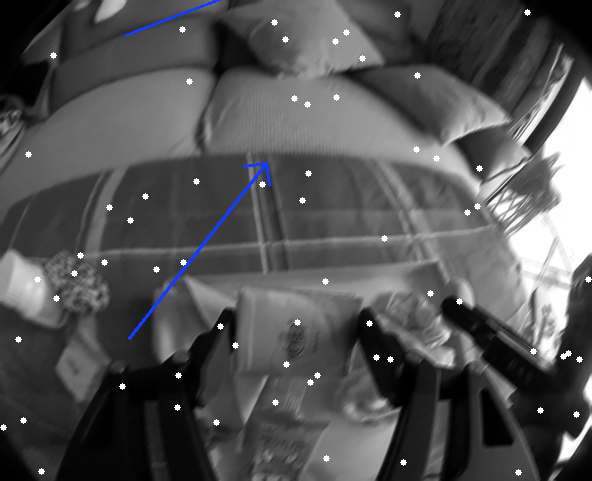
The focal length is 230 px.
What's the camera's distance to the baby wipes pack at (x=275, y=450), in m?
0.132 m
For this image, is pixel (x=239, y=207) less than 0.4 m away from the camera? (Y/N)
Y
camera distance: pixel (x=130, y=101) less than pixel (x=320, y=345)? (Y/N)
N
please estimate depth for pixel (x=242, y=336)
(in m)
0.100 m
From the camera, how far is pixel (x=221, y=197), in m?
0.252 m
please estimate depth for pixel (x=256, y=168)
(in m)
0.286 m
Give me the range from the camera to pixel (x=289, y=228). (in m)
0.248 m
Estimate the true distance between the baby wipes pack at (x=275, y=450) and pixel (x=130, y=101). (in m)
0.687 m
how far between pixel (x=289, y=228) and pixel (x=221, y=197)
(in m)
0.088 m
